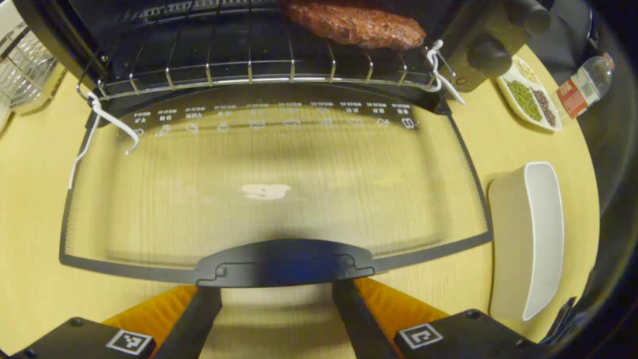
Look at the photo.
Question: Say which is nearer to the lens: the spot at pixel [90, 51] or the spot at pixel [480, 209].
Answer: The spot at pixel [90, 51].

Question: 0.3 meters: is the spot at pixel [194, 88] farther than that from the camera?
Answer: No.

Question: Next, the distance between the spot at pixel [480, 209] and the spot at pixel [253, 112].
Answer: ~0.215 meters.

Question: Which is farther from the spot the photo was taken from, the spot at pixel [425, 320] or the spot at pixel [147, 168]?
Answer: The spot at pixel [147, 168].

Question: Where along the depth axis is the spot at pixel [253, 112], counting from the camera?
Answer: ~0.180 meters.

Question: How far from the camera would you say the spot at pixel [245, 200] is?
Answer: ~0.159 meters.

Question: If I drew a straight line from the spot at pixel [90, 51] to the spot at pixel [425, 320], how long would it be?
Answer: ~0.260 meters.

